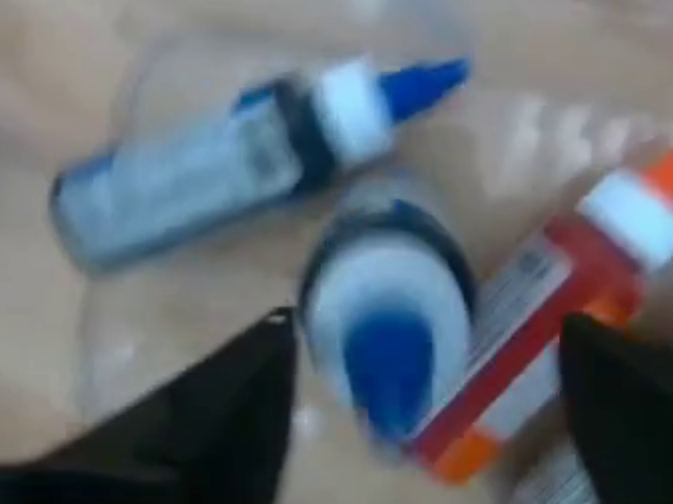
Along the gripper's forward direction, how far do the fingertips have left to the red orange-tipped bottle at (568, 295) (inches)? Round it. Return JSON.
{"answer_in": 2}

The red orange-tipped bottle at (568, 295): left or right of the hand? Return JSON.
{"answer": "right"}

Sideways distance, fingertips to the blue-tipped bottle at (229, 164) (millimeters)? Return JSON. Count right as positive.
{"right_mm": -47}

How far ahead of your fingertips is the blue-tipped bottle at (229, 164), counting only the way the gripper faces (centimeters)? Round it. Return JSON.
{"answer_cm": 7}

